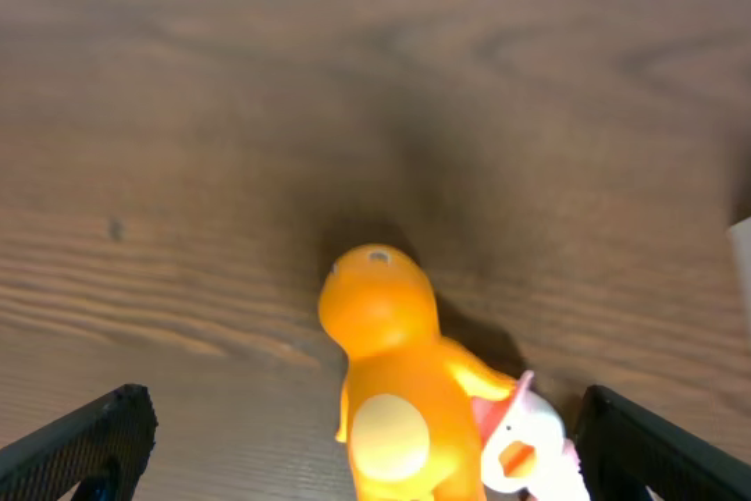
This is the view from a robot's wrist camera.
Operator: Picture-wise, does getting the white duck toy at [527, 459] to the orange toy at [416, 376] require moving it down or up?
Robot: up
Operator: Considering only the image, should the white duck toy at [527, 459] be slid left or right to align with the gripper?
Robot: left
Operator: Is the end effector offset to the left relative to the orange toy at [416, 376]? Reply YES or NO.
Robot: YES
